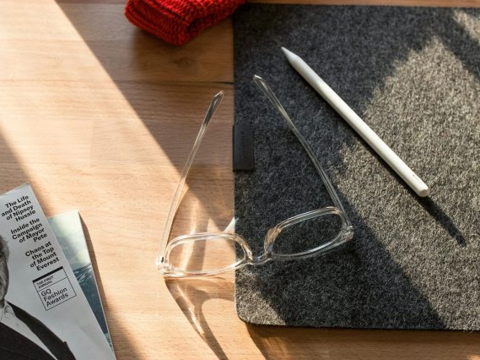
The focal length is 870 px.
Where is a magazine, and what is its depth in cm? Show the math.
Location: (79, 260)
Edges: (62, 215), (111, 346)
Apparent size = √((111 − 62)² + (346 − 215)²) = 140 px
Actual size ≈ 10.7 cm
Depth = focal length × actual size ÷ apparent size = 870 × 10.7 ÷ 140 = 66.5 cm
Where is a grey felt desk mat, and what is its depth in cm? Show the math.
Location: (378, 204)
Edges: (355, 7), (375, 326)
Apparent size = √((375 − 355)² + (326 − 7)²) = 320 px
Actual size ≈ 25.1 cm
Depth = focal length × actual size ÷ apparent size = 870 × 25.1 ÷ 320 = 68.2 cm
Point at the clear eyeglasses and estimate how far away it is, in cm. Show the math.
Location: (276, 237)
Edges: (158, 256), (337, 195)
Apparent size = √((337 − 158)² + (256 − 195)²) = 189 px
Actual size ≈ 14.4 cm
Depth = focal length × actual size ÷ apparent size = 870 × 14.4 ÷ 189 = 66.3 cm
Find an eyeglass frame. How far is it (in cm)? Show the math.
Location: (272, 230)
Edges: (158, 253), (326, 174)
Apparent size = √((326 − 158)² + (253 − 174)²) = 186 px
Actual size ≈ 14.1 cm
Depth = focal length × actual size ÷ apparent size = 870 × 14.1 ÷ 186 = 66.0 cm
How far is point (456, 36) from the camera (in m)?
0.72
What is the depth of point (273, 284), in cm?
65.2
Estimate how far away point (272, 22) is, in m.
0.73
